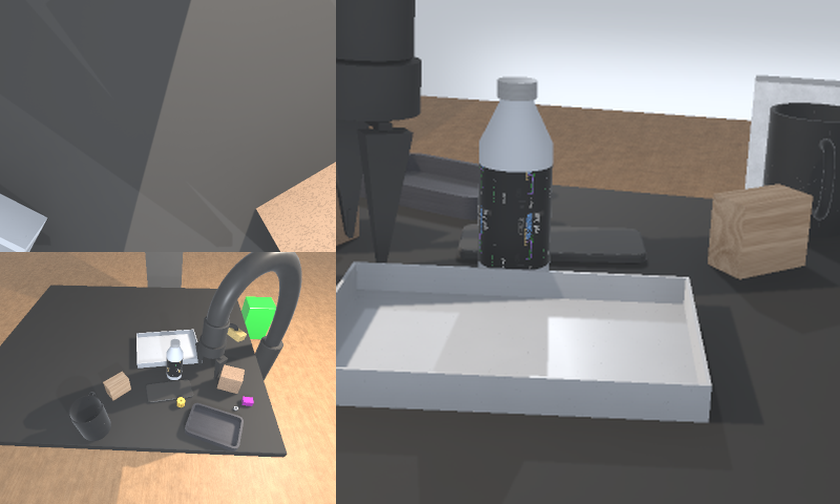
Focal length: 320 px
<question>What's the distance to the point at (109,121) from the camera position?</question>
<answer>~5.3 inches.</answer>
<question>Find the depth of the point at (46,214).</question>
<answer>~5.6 inches.</answer>
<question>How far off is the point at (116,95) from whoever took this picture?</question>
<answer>~5.2 inches.</answer>
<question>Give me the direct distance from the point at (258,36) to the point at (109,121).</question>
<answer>~2.7 inches.</answer>
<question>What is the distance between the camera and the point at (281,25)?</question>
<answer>~5.0 inches.</answer>
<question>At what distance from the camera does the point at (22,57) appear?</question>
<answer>~5.0 inches.</answer>
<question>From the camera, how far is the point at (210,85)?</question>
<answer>~5.2 inches.</answer>
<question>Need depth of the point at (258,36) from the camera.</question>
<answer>~5.0 inches.</answer>
